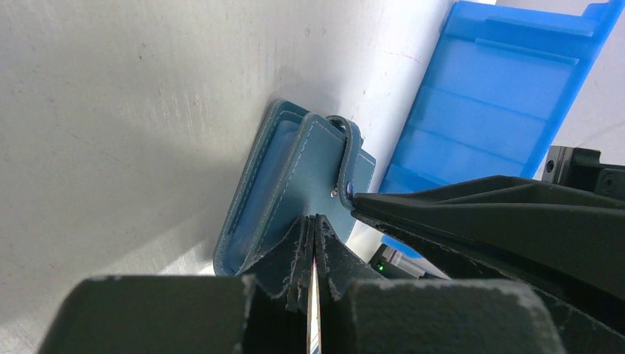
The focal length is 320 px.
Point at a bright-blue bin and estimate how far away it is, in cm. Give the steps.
Position in the image: (501, 111)
Edge pixels: (428, 67), (563, 120)
Apparent size = √((563 - 428)² + (120 - 67)²) = 145 px
True size ≈ 11.4 cm
Distance from the camera = focal length × true size / apparent size = 320 × 11.4 / 145 = 25.2 cm
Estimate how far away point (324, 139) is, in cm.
13.5
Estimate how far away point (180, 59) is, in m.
0.08
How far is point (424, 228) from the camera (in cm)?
13.1
